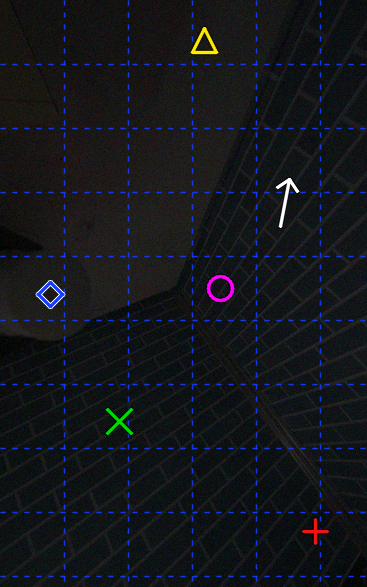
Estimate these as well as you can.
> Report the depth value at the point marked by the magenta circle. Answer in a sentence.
That's 72.8 centimeters.
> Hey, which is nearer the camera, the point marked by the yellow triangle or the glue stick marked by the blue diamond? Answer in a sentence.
The glue stick marked by the blue diamond is nearer.
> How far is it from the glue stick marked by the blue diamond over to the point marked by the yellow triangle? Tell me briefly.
Best guess: 40.9 centimeters.
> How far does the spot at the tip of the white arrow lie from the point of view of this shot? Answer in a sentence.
It's 45.4 centimeters away.
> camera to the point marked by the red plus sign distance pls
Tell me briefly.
63.4 centimeters or so.
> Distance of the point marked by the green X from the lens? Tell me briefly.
Around 66.0 centimeters.
